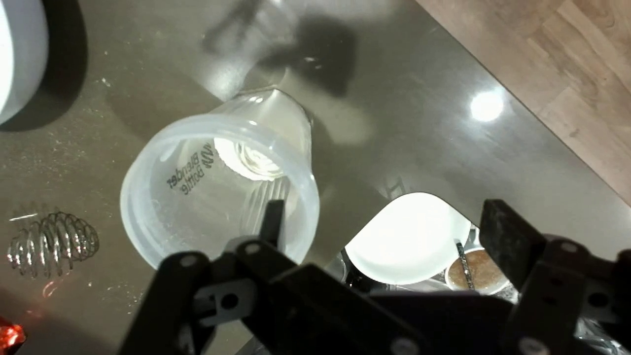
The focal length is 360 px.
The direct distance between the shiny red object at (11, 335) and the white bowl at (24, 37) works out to 13.8 inches.
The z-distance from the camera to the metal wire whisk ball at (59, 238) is 13.6 inches.
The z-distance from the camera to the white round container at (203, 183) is 9.6 inches.
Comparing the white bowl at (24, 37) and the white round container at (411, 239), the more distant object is the white round container.
